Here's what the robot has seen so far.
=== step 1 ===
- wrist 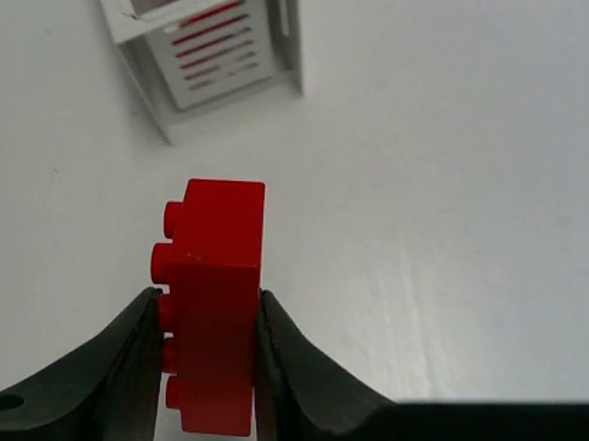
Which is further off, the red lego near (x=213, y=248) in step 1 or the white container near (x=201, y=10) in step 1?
white container
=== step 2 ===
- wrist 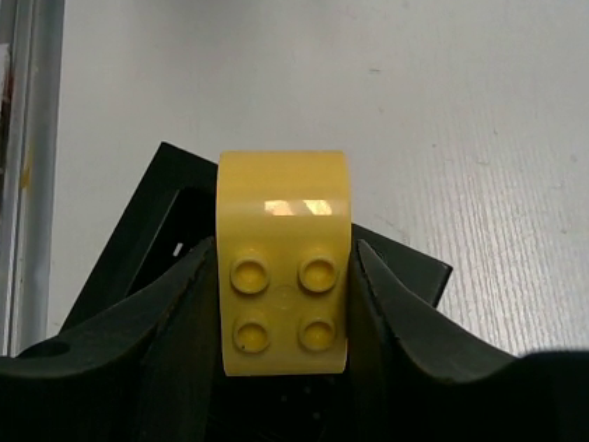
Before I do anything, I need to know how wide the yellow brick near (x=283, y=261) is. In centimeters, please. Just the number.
3.0
